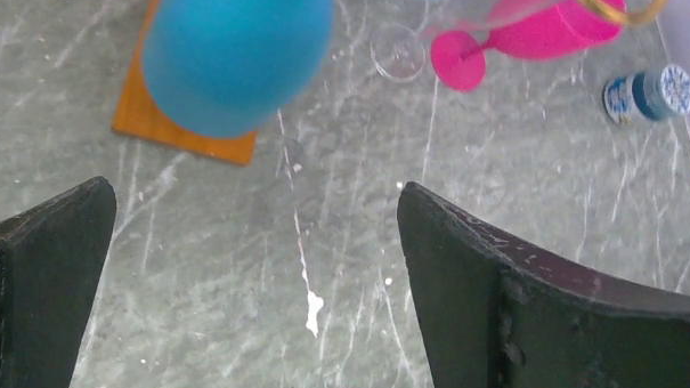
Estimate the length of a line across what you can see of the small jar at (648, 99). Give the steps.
Physical span ≈ 6.1 cm
Edges: (643, 71), (653, 121)
Apparent span = sqrt((653 - 643)^2 + (121 - 71)^2) = 51 px
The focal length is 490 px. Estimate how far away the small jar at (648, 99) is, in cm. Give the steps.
Depth = focal length * physical span / apparent span = 490 * 6.1 / 51 = 58.6 cm
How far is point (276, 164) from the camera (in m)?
0.46
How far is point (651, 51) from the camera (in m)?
0.68
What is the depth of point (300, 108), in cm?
47.8
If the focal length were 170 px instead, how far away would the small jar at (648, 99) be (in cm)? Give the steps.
Depth = focal length * physical span / apparent span = 170 * 6.1 / 51 = 20.3 cm
